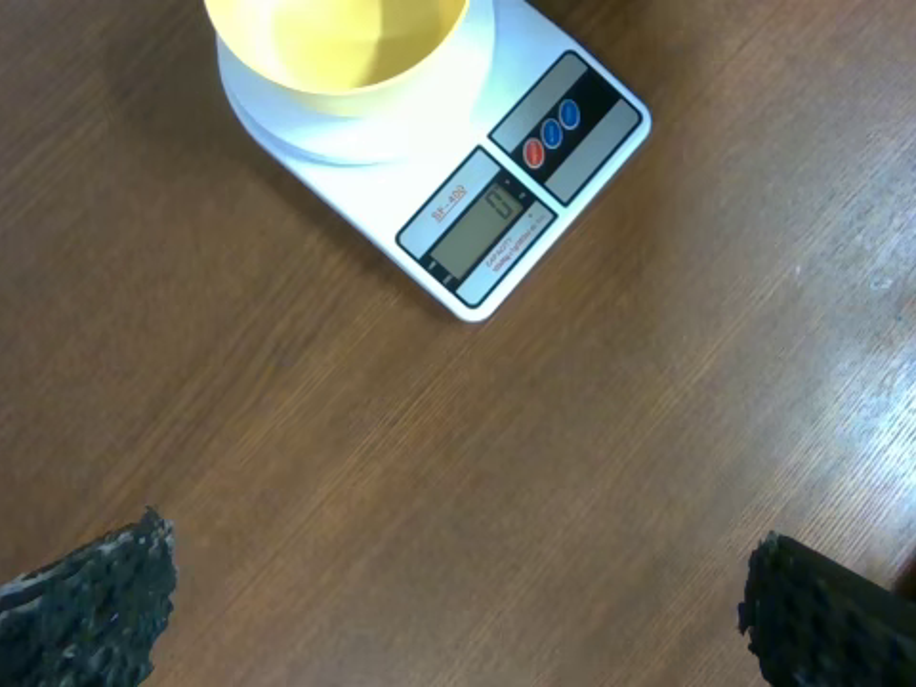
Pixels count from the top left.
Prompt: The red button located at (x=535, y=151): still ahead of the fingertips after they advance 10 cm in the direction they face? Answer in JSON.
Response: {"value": true}

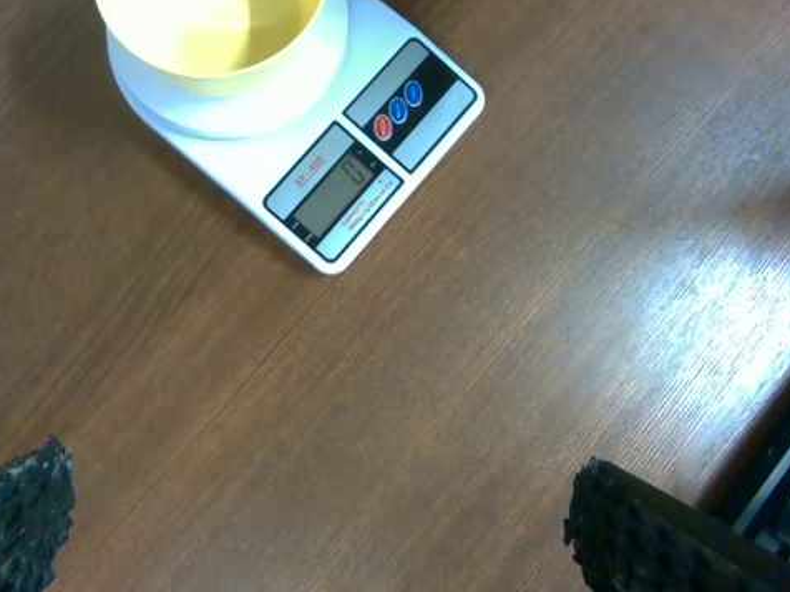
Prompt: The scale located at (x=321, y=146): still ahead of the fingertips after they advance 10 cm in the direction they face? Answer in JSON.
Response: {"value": true}

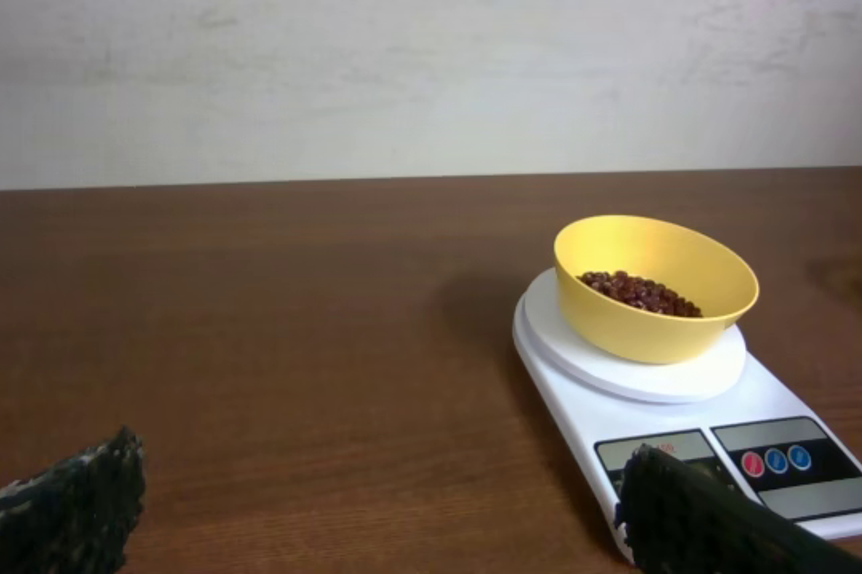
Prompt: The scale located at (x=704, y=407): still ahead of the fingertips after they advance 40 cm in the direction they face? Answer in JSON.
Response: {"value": false}

